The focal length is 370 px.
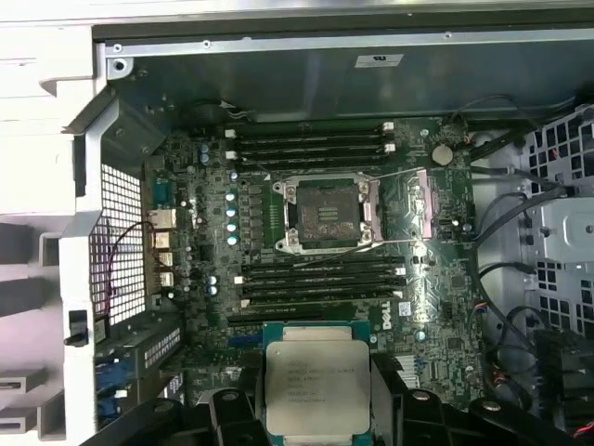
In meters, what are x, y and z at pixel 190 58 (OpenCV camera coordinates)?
(-0.063, -0.100, 0.216)

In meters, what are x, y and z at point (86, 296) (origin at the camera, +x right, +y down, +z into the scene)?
(-0.114, 0.038, 0.198)

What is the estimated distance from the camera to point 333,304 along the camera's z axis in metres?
0.352

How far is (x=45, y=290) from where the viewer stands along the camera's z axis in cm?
35.6

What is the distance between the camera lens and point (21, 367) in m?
0.352

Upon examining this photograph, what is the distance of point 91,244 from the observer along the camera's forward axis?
0.202 metres

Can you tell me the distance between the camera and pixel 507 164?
1.246 feet

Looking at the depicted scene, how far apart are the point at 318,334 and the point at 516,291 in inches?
12.19

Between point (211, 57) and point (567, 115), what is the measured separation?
1.036 feet

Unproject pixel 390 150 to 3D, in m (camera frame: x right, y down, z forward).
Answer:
(0.087, -0.071, 0.342)

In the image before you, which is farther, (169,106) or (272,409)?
(169,106)

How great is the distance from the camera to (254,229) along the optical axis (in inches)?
13.79

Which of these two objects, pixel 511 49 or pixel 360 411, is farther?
pixel 511 49

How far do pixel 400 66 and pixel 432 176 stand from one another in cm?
13.4

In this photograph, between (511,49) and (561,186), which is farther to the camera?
(561,186)

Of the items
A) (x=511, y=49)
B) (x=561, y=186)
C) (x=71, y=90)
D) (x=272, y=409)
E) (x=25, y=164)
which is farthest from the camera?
(x=25, y=164)

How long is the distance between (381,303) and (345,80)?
0.672 ft

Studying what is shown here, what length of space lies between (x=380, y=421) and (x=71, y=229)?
0.607ft

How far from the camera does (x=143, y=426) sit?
0.092 metres

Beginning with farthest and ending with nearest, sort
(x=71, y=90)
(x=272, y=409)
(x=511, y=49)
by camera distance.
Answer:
(x=511, y=49)
(x=71, y=90)
(x=272, y=409)

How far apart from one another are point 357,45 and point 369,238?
7.21 inches

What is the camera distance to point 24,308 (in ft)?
1.114

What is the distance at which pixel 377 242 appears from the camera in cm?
35.2
